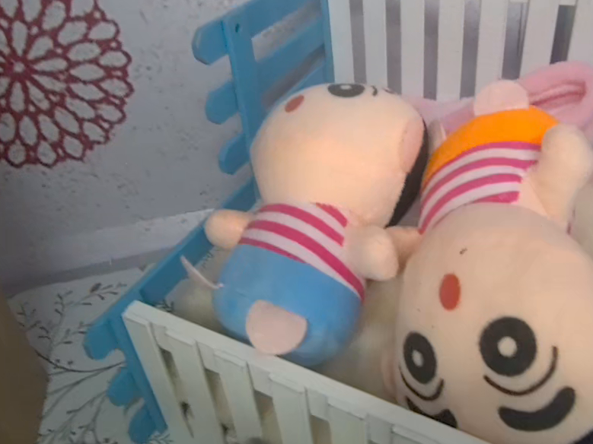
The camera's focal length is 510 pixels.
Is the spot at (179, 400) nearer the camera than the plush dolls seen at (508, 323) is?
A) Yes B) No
B) No

